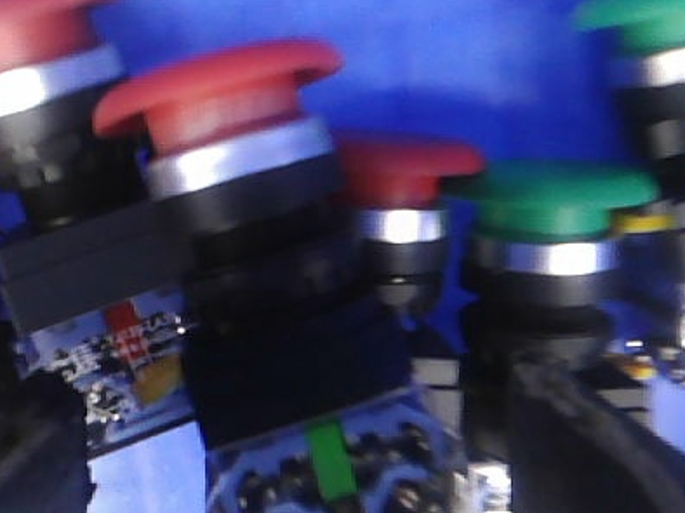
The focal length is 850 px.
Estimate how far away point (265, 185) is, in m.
0.12
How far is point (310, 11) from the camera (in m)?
0.17
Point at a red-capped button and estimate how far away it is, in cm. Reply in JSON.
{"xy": [33, 21], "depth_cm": 13.1}
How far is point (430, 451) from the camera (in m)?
0.12
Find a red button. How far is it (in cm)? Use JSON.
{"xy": [392, 169], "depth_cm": 13.9}
